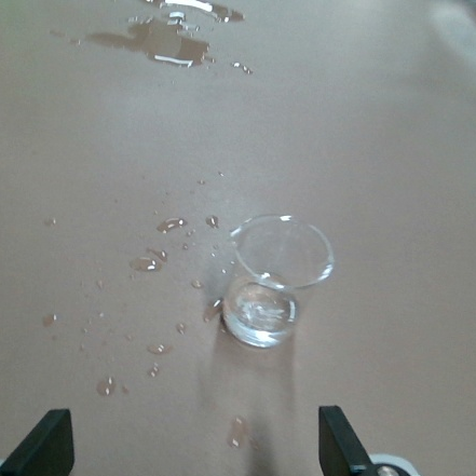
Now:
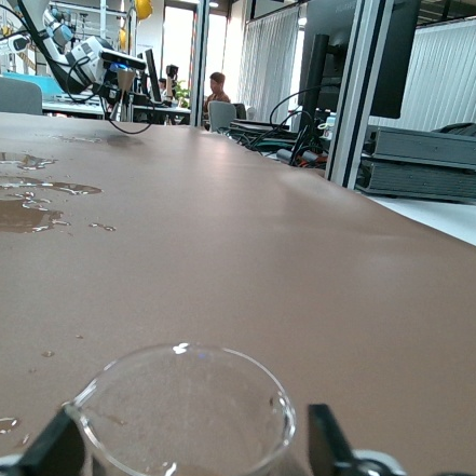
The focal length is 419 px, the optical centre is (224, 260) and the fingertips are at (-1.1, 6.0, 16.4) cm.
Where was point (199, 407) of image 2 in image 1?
[288, 249]
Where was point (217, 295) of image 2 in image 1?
[324, 156]
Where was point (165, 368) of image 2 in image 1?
[275, 227]
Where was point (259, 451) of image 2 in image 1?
[313, 277]
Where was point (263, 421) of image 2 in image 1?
[318, 266]
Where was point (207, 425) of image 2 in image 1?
[290, 259]
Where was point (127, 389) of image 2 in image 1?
[255, 232]
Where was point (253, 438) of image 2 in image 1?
[311, 271]
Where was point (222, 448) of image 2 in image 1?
[294, 271]
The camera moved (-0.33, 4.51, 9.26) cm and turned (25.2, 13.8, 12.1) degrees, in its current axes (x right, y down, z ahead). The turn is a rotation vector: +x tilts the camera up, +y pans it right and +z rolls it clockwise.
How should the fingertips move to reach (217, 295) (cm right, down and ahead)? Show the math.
In image 1: (324, 156)
Lens distortion: small
Corrected for the turn = (324, 156) rotated by (-25.2, -13.8, -12.1) degrees = (216, 336)
Disparity in y = 336 - 295 = 41 px
Pixels from centre = 336 - 260 = 76 px
Depth = (focal length * move down - pixels from centre * move ahead) / disparity = (419 * 4.51 - 76 * 9.26) / 41 = (1889.69 - 703.76) / 41 = 1185.93 / 41 = 28.9 cm
Right of the camera = (x - centre x) * depth / focal length = (217 - 224) * 28.9 / 419 = -0.5 cm
Down from the camera = (y - centre y) * depth / focal length = (295 - 260) * 28.9 / 419 = 2.4 cm
Offset = (right, down, depth) - fingertips = (-0.5, 2.4, 28.9) - (-1.1, 6.0, 16.4) = (0.6, -3.6, 12.5) cm
Would the fingertips close on that exact spot? no
